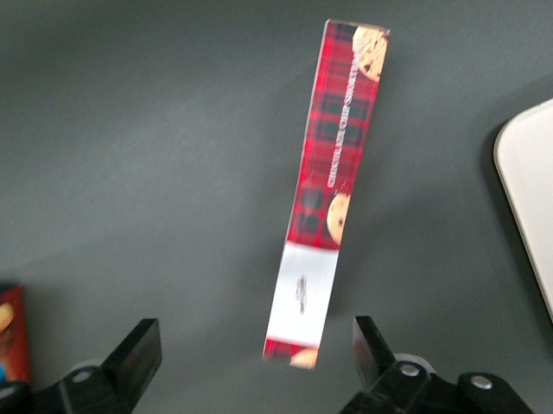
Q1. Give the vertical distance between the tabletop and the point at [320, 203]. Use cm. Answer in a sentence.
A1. Relative to the tabletop, the height of the point at [320, 203] is 9.0 cm.

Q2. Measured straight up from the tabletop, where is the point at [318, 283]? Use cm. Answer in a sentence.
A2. Relative to the tabletop, the height of the point at [318, 283] is 8.9 cm.

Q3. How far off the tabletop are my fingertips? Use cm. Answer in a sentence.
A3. The tool tip's height over the tabletop is 15.7 cm.

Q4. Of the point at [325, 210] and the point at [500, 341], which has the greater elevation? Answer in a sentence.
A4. The one that's higher is the point at [325, 210].

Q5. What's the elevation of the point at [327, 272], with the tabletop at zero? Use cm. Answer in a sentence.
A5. The point at [327, 272] is 8.9 cm above the tabletop.

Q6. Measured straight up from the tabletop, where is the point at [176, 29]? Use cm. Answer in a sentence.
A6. The point at [176, 29] is 0.0 cm above the tabletop.

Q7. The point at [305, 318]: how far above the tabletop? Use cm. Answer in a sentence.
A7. The point at [305, 318] is 8.9 cm above the tabletop.

